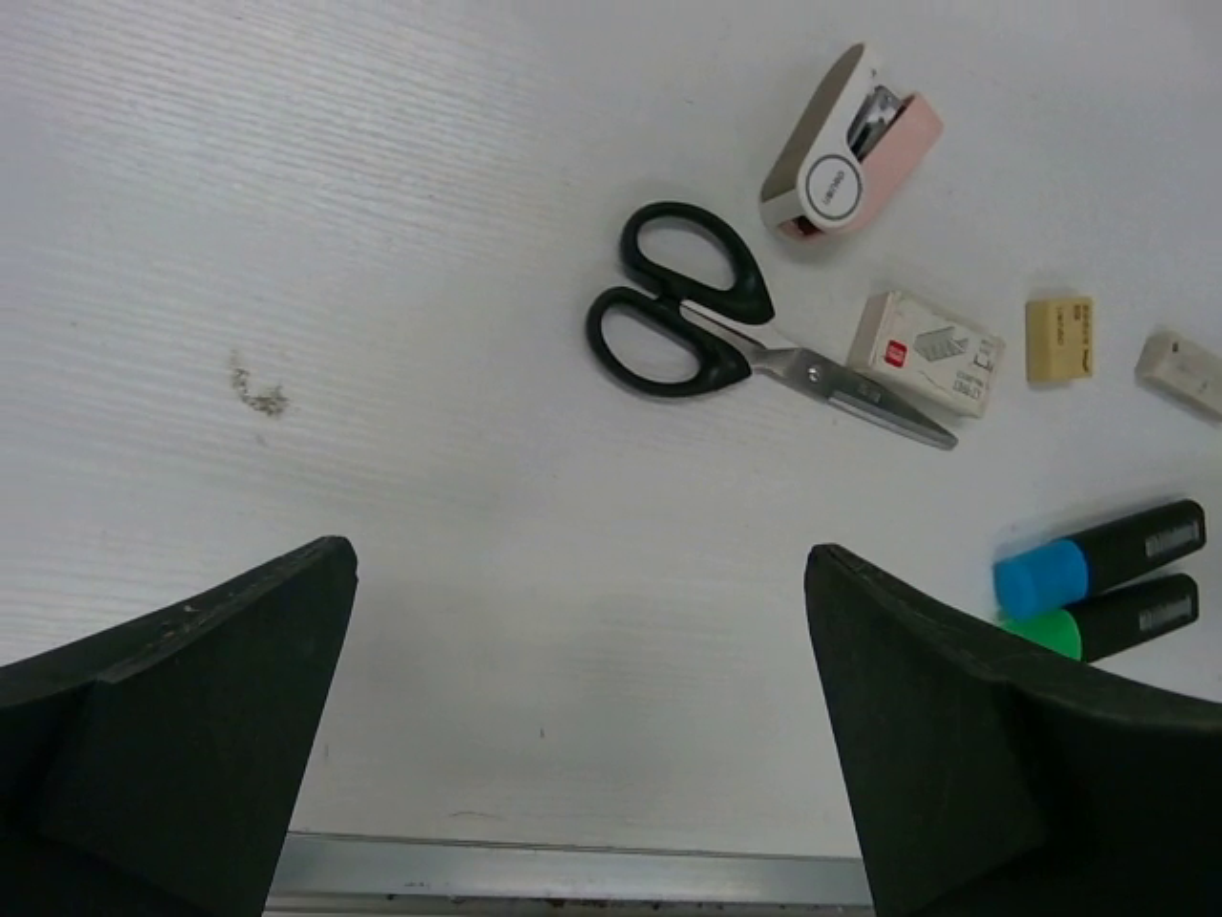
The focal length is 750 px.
**What's the actual width across the blue highlighter?
(A) 15mm
(B) 25mm**
B

**What's the actual width across the pink stapler?
(A) 58mm
(B) 41mm
(C) 29mm**
B

**What's the physical length of the pink stapler?
(A) 259mm
(B) 123mm
(C) 58mm
(D) 544mm**
C

**Tell me which of the pink stapler and the blue highlighter sits nearer to the lens.
(A) the pink stapler
(B) the blue highlighter**
A

